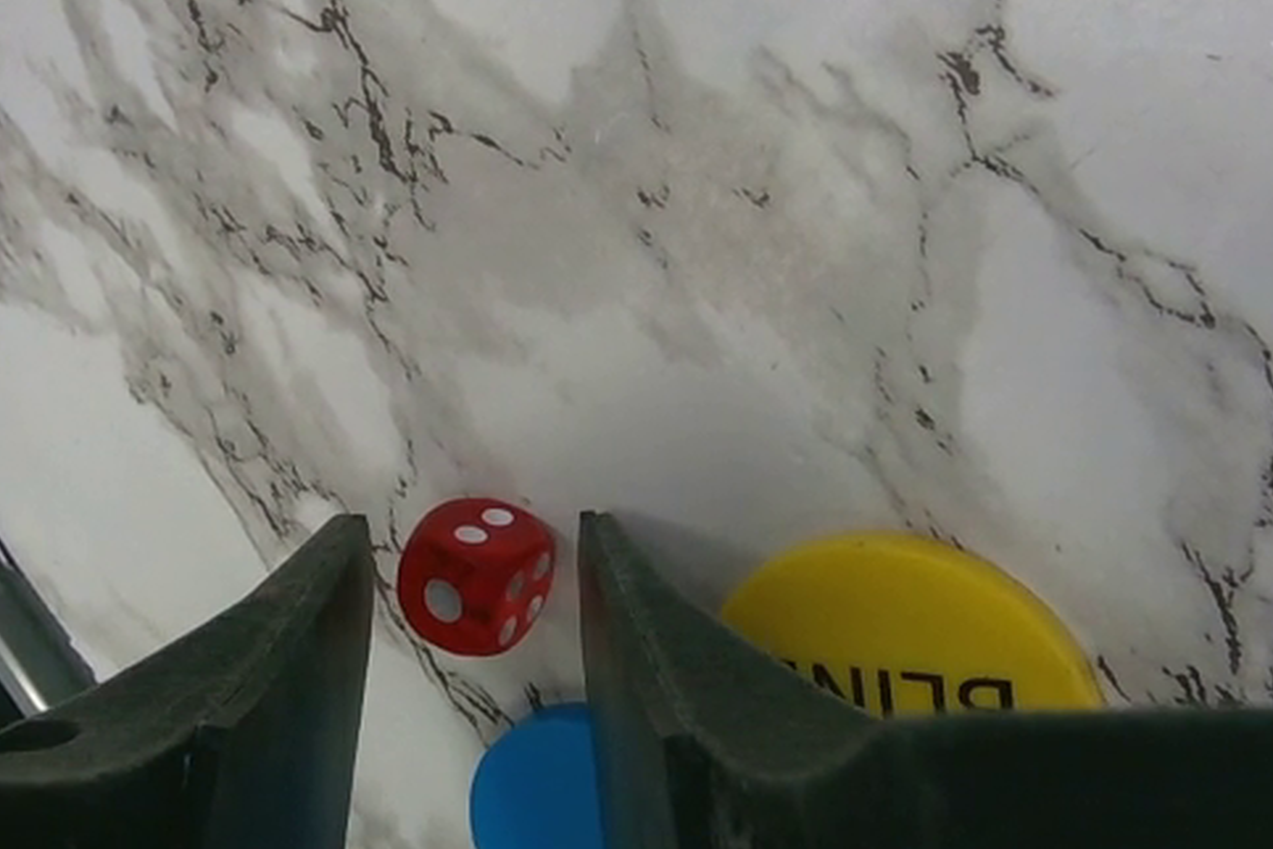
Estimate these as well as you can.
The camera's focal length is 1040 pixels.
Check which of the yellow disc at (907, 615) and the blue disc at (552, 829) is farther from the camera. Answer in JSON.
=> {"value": "blue disc"}
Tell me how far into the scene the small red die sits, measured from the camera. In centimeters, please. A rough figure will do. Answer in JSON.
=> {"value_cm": 15}
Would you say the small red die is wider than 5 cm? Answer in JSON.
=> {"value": false}
